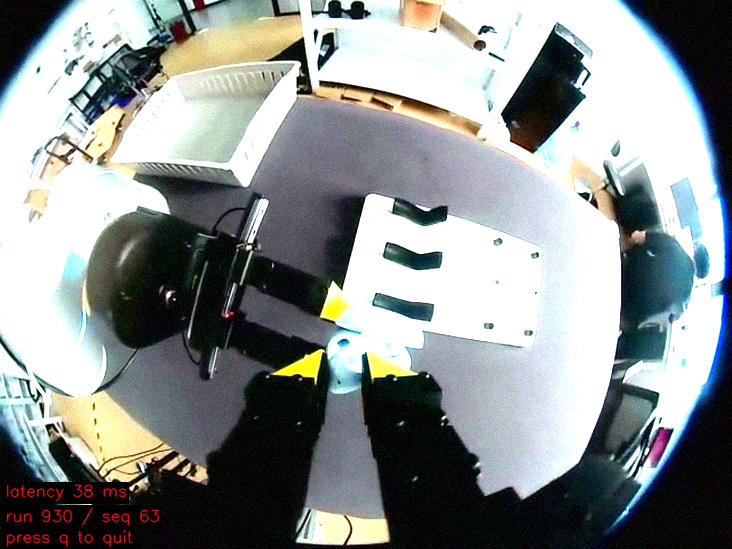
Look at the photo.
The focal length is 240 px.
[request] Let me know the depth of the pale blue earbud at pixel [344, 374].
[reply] 11.6 centimeters
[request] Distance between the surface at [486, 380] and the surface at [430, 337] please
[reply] 11.4 centimeters
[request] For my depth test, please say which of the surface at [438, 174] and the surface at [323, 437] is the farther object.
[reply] The surface at [438, 174]
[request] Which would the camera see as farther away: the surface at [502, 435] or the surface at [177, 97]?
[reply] The surface at [177, 97]
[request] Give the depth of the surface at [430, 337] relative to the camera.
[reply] 28.6 centimeters
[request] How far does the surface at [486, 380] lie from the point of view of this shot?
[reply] 27.4 centimeters
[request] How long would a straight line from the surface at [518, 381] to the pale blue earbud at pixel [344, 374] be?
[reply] 32.4 centimeters
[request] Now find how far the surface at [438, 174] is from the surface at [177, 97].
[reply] 58.9 centimeters
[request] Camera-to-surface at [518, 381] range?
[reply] 27.3 centimeters
